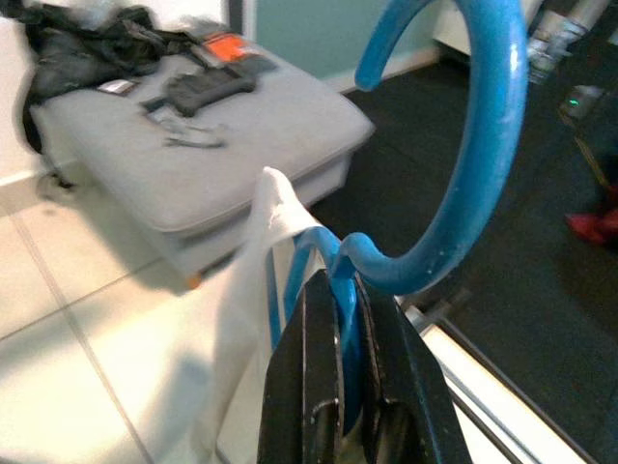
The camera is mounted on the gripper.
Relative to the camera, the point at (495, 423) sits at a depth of 77.7 cm.
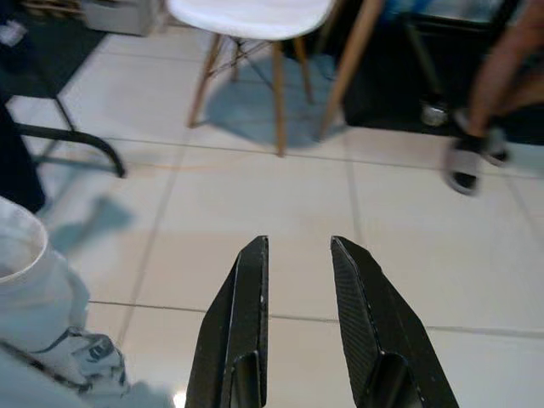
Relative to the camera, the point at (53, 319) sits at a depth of 30.8 cm.
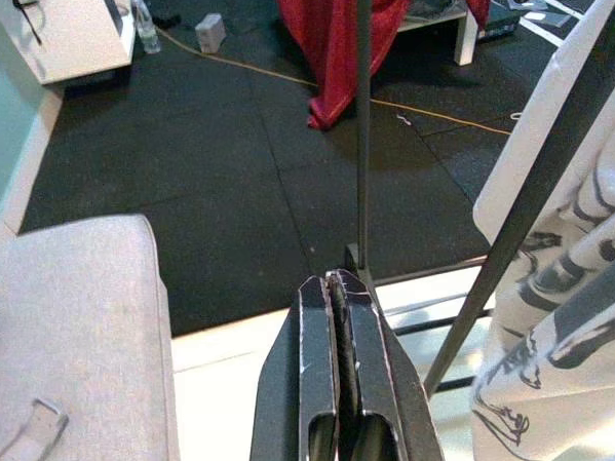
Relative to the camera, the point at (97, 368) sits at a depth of 53.7 cm.
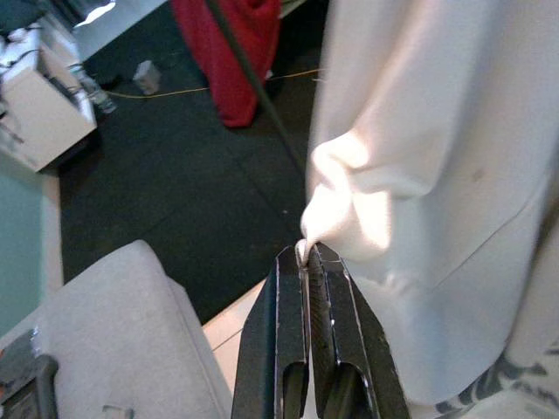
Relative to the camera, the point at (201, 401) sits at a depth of 53.4 cm.
